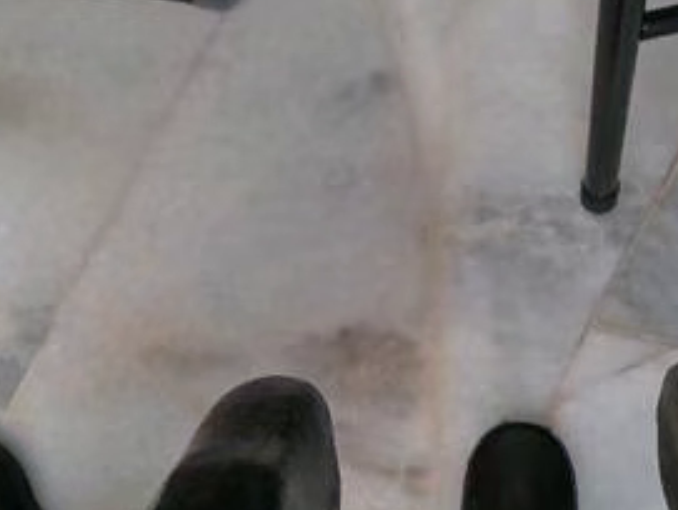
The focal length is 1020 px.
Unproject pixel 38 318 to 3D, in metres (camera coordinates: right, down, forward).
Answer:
(-0.202, 0.045, 0.702)

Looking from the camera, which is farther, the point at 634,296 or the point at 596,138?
the point at 634,296

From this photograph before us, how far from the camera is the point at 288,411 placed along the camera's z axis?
90 mm

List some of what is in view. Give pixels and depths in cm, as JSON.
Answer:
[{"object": "white floor", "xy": [226, 156], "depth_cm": 69.7}]

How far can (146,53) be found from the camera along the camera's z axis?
0.716 m

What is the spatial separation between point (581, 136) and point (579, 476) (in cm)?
22.0

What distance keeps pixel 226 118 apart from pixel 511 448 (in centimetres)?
29.1

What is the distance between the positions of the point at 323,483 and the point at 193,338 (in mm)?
595

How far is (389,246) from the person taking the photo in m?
0.671

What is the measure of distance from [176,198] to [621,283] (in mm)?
301

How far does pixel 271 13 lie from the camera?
2.314 feet

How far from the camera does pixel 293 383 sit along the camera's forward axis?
0.330ft

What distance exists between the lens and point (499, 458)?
0.623 metres

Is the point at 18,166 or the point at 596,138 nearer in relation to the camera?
the point at 596,138

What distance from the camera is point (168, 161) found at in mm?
703

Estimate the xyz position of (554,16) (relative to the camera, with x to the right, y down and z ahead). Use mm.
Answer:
(144, -157, 674)

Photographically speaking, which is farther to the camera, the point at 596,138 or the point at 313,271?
the point at 313,271

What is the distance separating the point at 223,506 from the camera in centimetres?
7.0
